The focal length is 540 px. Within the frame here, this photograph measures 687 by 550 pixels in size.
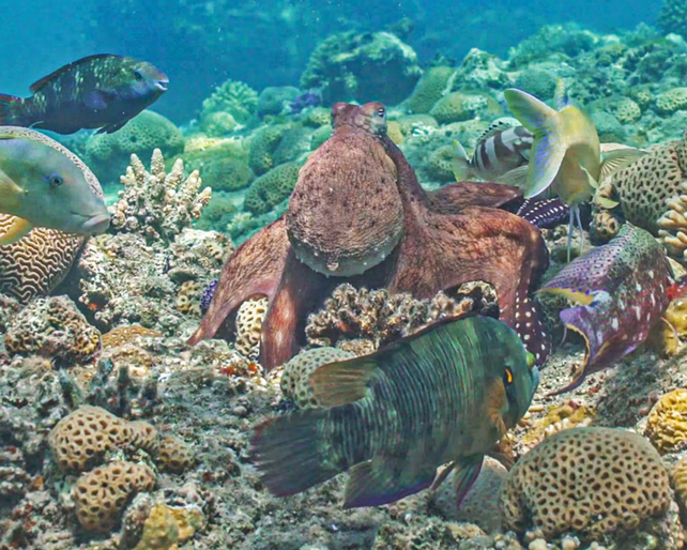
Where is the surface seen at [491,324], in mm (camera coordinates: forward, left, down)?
(2299, -629, 211)

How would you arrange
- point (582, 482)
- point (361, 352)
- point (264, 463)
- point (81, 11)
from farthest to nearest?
1. point (81, 11)
2. point (361, 352)
3. point (582, 482)
4. point (264, 463)

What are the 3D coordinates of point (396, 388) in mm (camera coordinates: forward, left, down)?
(2170, -212, 456)

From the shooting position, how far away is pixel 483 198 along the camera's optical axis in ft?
15.7

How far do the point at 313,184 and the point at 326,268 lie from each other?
66 cm

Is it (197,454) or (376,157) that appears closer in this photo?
(197,454)

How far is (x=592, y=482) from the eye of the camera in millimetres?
2510

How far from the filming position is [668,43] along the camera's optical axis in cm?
1673

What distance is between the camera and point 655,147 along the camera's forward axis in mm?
5000

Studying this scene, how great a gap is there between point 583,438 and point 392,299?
2011 mm

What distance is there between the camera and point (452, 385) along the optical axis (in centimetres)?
221

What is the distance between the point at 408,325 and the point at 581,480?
6.17 ft

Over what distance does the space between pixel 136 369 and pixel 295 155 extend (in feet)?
38.0

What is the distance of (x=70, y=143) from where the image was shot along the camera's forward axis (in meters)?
20.4

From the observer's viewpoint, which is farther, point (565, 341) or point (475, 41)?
point (475, 41)

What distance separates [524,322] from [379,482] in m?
2.34

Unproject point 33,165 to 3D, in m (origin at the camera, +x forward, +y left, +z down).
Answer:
(3.44, 1.97, -0.70)

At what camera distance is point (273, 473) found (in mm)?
2010

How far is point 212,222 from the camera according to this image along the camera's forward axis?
1227 cm

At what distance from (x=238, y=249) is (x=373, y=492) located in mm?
3440

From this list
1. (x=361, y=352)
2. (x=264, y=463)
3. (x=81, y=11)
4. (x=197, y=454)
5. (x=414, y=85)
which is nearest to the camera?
(x=264, y=463)

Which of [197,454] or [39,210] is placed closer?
[197,454]

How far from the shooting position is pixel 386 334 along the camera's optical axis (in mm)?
4246
